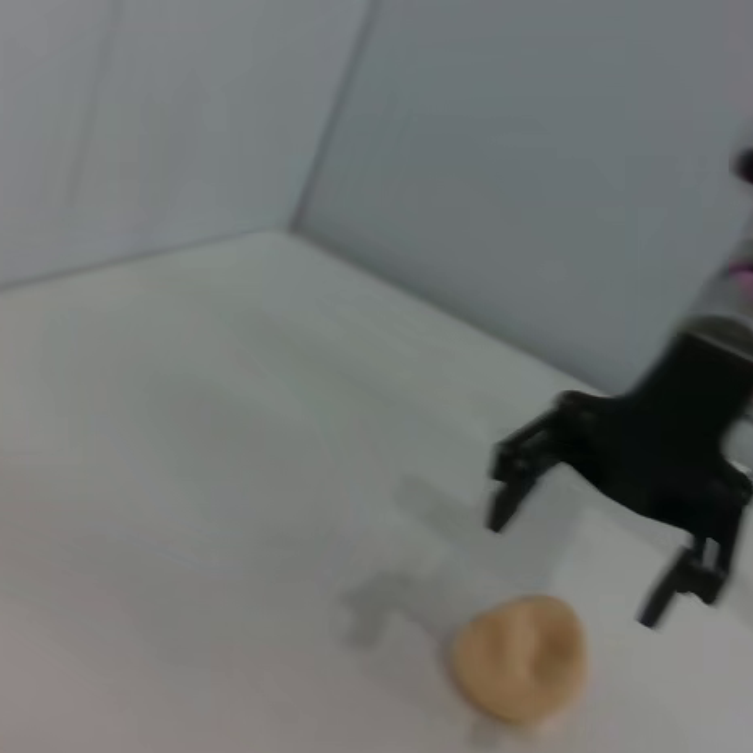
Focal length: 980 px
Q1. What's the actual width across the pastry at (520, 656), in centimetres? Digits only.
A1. 6.3

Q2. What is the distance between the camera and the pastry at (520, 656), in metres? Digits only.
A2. 0.440

